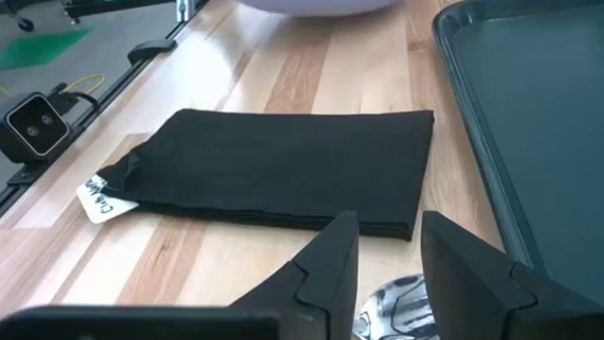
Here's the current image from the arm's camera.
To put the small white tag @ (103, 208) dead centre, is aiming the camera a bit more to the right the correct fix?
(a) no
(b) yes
(a)

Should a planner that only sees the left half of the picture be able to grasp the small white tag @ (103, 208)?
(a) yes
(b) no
(a)

